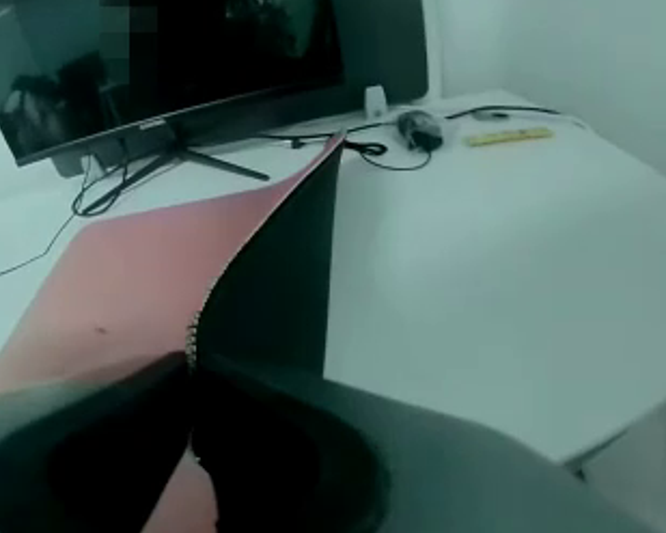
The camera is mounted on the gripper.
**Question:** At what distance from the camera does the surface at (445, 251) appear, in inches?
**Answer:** 13.6

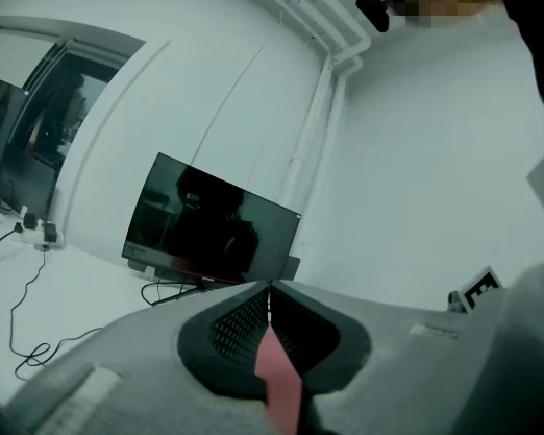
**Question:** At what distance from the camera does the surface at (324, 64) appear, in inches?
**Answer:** 38.7

